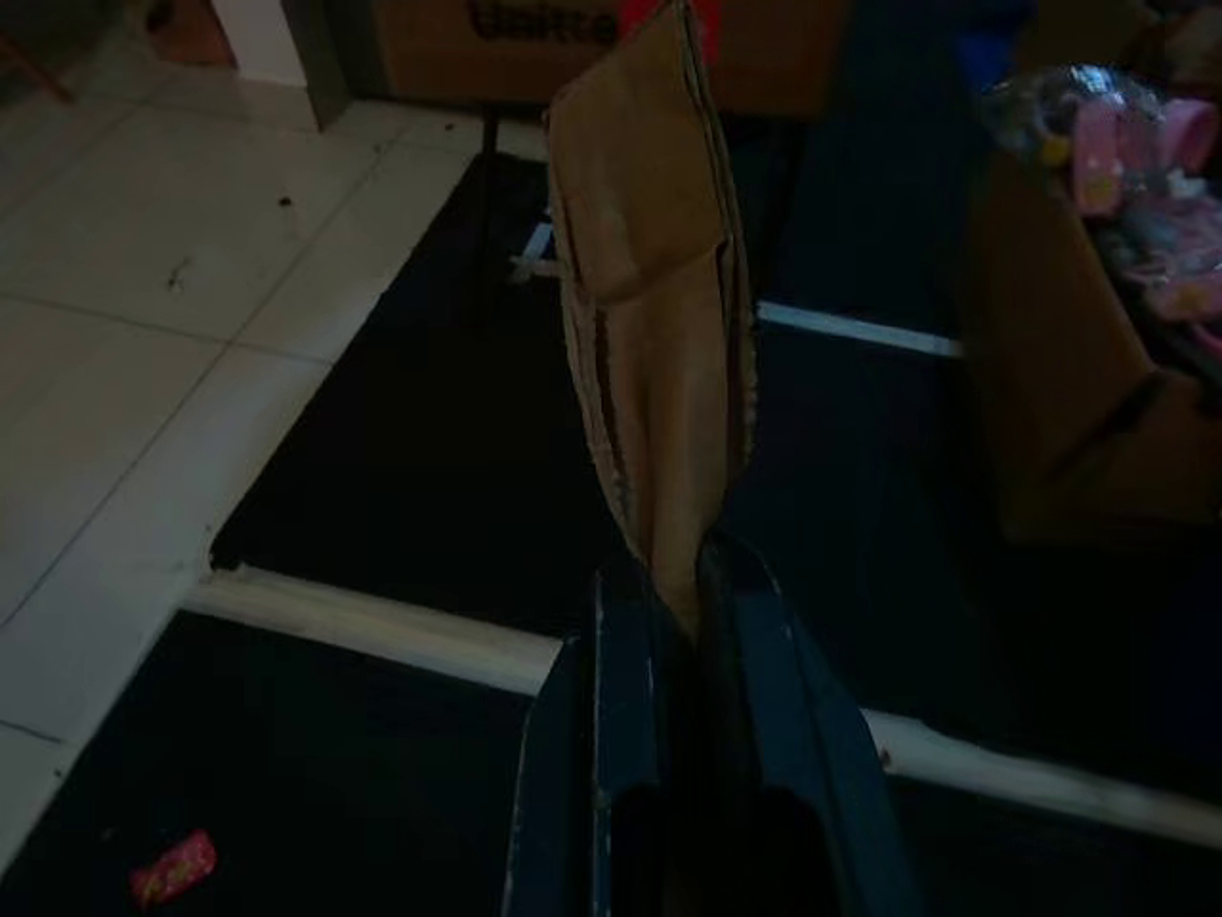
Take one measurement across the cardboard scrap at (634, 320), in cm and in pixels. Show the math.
Real span ≈ 3.0 cm
Opposite edges: (563, 330), (751, 306)
Span in pixels = √((751 - 563)² + (330 - 306)²) = 190 px
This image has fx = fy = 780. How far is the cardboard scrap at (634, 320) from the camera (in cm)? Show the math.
Depth = focal length · real span / span in pixels = 780 · 3.0 / 190 = 12.3 cm
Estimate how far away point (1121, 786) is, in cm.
76.8
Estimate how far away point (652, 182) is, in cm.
12.0
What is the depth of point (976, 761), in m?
0.779
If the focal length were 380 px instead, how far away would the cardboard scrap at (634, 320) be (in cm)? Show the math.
Depth = focal length · real span / span in pixels = 380 · 3.0 / 190 = 6.0 cm
